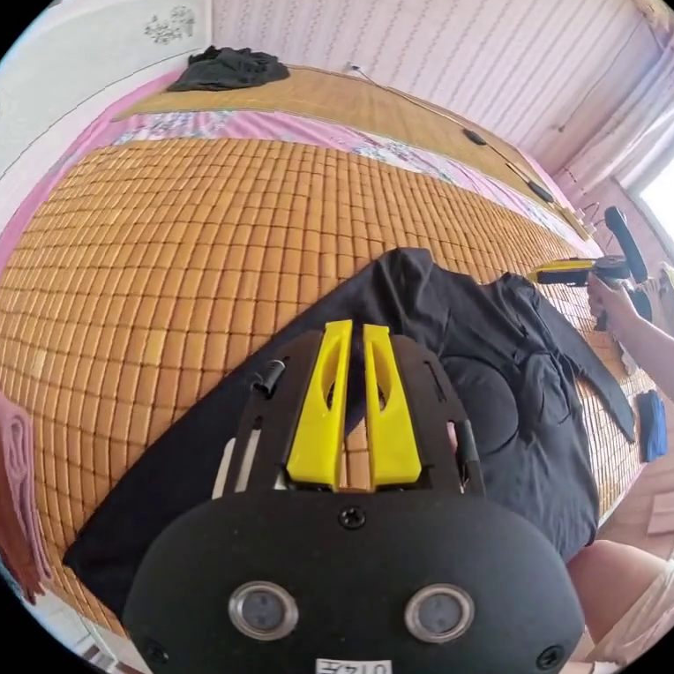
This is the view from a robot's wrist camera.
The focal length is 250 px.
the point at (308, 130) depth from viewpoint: 469 mm
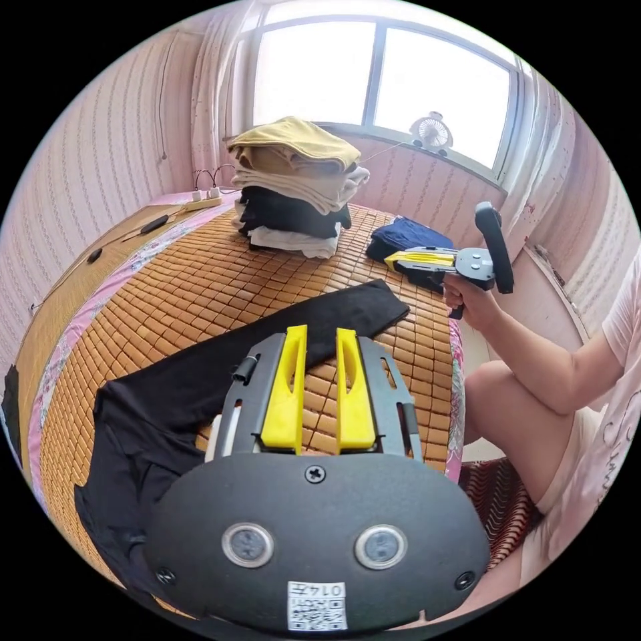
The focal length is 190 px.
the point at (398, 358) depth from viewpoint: 301 mm
